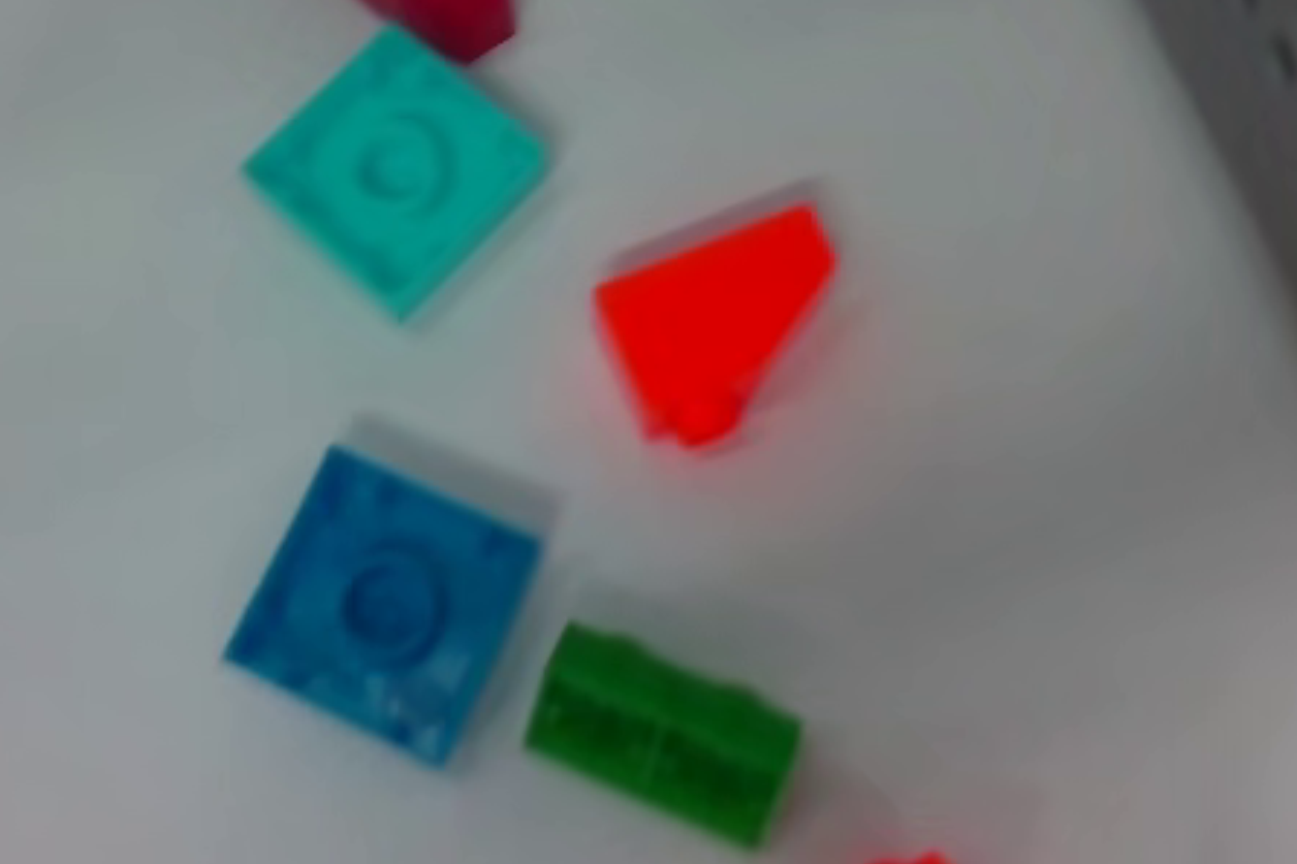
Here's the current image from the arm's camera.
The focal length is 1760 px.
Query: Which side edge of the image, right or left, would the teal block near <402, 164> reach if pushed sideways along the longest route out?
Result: right
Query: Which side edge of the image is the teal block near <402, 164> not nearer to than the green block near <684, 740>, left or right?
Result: right
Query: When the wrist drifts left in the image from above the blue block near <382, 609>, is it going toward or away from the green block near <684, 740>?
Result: away from
